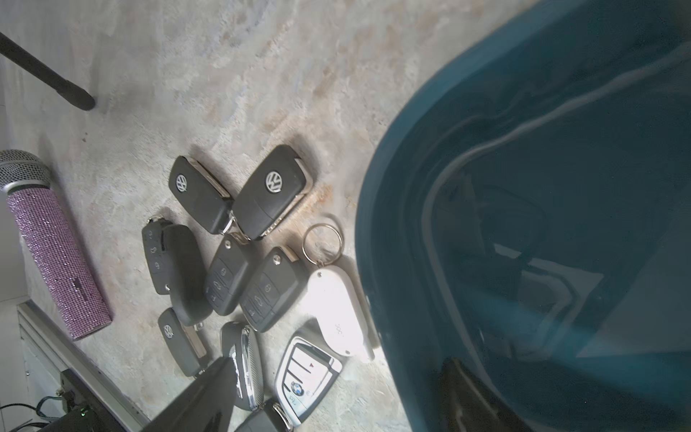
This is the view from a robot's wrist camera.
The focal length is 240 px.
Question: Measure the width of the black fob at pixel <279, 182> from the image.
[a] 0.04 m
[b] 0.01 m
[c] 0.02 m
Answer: a

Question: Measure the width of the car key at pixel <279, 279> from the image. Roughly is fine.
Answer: 0.04 m

